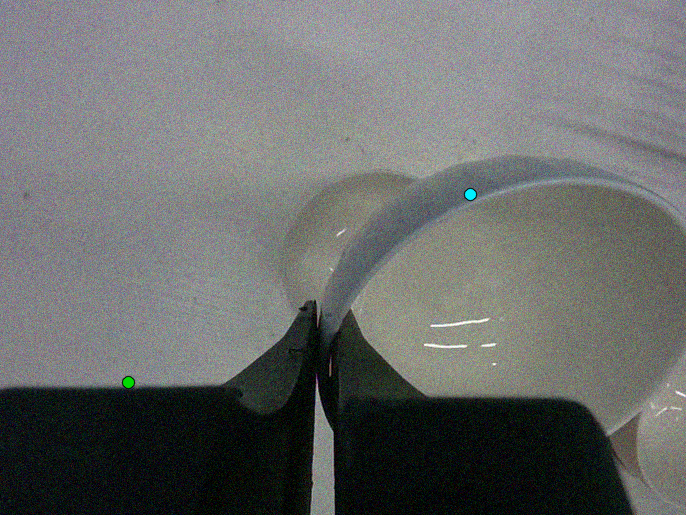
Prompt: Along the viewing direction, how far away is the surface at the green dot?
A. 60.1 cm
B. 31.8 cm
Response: B.

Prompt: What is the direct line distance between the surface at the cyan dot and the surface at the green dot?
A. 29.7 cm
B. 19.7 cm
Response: A.

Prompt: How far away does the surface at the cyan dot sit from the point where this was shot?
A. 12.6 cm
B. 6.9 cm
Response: A.

